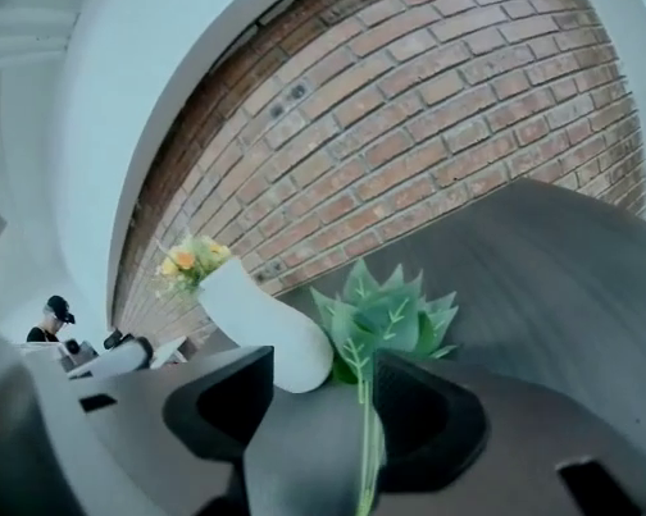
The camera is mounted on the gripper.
Operator: Where along the depth axis is the surface at x=242, y=341, counting from the camera?
1) 37.3 centimeters
2) 61.7 centimeters
3) 13.6 centimeters
4) 22.6 centimeters
Robot: 4) 22.6 centimeters
Operator: The surface at x=282, y=361 and the surface at x=227, y=127: how much farther off is the second one?
1) 5.6 centimeters
2) 44.7 centimeters
3) 22.4 centimeters
4) 11.2 centimeters
Robot: 3) 22.4 centimeters
Operator: what is distance of the surface at x=336, y=229 to the camera
1) 52.6 centimeters
2) 111.8 centimeters
3) 76.7 centimeters
4) 36.1 centimeters
Robot: 1) 52.6 centimeters
Operator: How far into the scene is the surface at x=177, y=313, counting from the camera?
1) 11.8 centimeters
2) 50.0 centimeters
3) 24.3 centimeters
4) 102.8 centimeters
Robot: 4) 102.8 centimeters
Operator: Estimate how far the surface at x=336, y=229 lies from the surface at x=337, y=76 in the physical scene.
1) 38.5 centimeters
2) 56.1 centimeters
Robot: 1) 38.5 centimeters
Operator: Find the depth of the surface at x=337, y=76.
1) 64.3 centimeters
2) 34.6 centimeters
3) 119.6 centimeters
Robot: 2) 34.6 centimeters
Operator: Estimate, in the real 3D scene, the distance from the surface at x=227, y=127 to the surface at x=242, y=341.
1) 110.7 centimeters
2) 55.9 centimeters
3) 219.2 centimeters
Robot: 2) 55.9 centimeters
